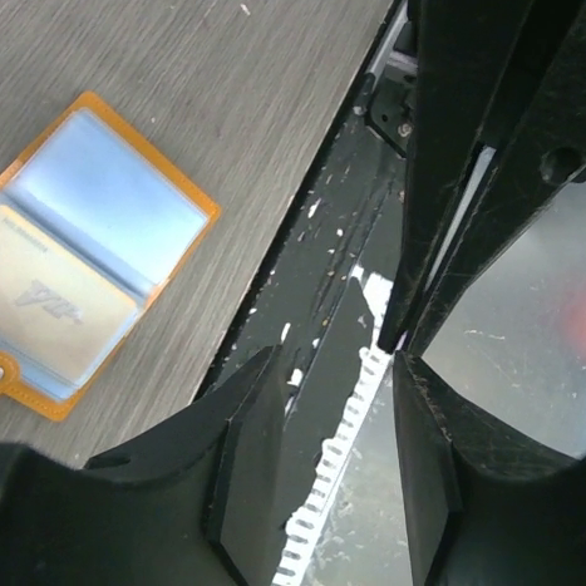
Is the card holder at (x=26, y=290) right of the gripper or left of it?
left

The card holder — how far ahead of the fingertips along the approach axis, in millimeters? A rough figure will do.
97 millimeters

